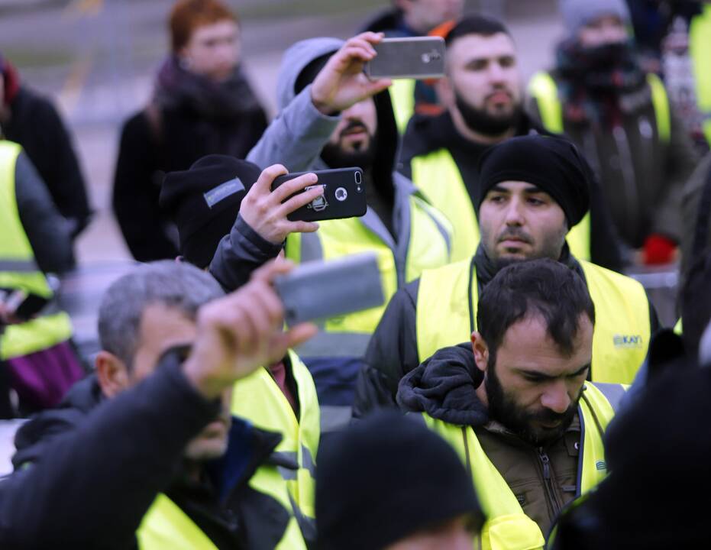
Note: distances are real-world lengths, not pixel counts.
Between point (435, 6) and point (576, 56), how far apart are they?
0.77 m

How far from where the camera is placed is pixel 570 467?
618cm

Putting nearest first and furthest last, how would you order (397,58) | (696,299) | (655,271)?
(696,299) → (397,58) → (655,271)

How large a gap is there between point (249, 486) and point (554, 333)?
1333 millimetres

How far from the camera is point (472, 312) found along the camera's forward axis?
25.1ft

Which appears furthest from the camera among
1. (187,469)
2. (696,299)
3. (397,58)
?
(397,58)

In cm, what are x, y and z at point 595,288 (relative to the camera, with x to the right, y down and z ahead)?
(73, 4, 783)

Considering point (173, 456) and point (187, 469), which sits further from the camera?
point (187, 469)

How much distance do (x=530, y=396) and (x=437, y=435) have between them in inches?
81.1

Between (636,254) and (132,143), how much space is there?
2.56 metres

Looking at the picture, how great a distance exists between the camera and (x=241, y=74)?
43.2 ft

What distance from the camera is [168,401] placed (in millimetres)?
3840

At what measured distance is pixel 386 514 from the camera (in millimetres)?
3801

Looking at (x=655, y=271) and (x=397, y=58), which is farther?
(x=655, y=271)

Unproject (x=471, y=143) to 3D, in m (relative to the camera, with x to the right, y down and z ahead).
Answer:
(0.46, -0.52, 10.23)

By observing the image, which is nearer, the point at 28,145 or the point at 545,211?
the point at 545,211

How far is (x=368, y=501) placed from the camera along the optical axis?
3.80 metres

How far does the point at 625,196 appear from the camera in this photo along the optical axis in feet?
41.7

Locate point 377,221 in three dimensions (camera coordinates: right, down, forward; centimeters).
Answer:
(8, -19, 912)

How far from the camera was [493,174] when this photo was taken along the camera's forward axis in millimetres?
8195

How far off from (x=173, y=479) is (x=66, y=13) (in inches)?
1571

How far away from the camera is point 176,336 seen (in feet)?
15.1

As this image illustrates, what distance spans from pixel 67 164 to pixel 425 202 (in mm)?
3952
